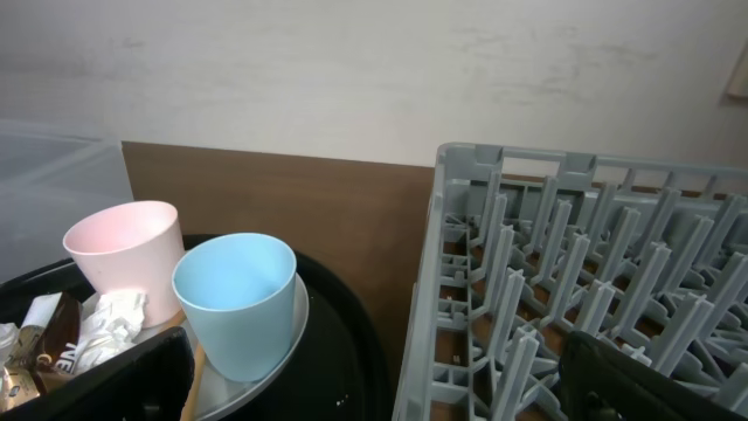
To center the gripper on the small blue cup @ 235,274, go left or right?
left
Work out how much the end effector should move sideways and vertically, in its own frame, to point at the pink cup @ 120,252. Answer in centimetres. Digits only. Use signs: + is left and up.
[17.2, -6.3]
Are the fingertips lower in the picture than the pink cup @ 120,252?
yes
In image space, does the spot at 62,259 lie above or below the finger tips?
above
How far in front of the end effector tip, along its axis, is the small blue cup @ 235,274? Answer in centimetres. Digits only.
16.0
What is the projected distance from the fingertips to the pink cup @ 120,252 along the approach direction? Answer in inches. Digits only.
5.9
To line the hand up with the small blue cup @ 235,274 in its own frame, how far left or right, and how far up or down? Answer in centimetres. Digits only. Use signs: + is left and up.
[10.0, -8.7]
